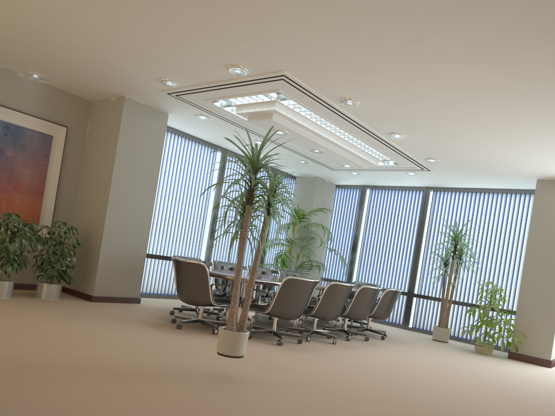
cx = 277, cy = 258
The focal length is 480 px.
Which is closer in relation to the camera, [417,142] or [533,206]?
[417,142]

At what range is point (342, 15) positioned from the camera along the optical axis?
12.6 ft

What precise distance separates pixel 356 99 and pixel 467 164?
10.0 ft

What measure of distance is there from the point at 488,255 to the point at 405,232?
1.80 m

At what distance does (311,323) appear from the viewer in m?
8.60

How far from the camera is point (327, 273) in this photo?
11.6 m

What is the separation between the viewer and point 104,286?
7.06 m

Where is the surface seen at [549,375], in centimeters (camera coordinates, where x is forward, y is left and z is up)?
(681, -388, -167)

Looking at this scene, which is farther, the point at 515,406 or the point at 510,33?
the point at 515,406

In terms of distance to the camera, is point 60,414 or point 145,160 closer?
point 60,414

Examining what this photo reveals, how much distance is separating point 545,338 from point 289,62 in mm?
6034

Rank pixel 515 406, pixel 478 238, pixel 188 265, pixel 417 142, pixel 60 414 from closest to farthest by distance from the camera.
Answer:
pixel 60 414, pixel 515 406, pixel 188 265, pixel 417 142, pixel 478 238

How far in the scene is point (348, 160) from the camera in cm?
800

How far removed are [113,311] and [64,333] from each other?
71.1 inches

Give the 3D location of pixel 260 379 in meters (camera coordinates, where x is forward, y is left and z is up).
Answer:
(4.02, 0.14, -1.02)

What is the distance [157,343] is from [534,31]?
425cm

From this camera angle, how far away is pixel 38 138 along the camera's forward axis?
695 cm

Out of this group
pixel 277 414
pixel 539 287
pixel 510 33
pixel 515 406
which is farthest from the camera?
pixel 539 287

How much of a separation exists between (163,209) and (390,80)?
196 inches

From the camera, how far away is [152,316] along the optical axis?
21.4 feet

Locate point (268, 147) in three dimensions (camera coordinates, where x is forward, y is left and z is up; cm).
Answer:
(875, 17, 205)

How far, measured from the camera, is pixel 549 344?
766cm

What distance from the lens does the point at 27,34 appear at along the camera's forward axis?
527 cm
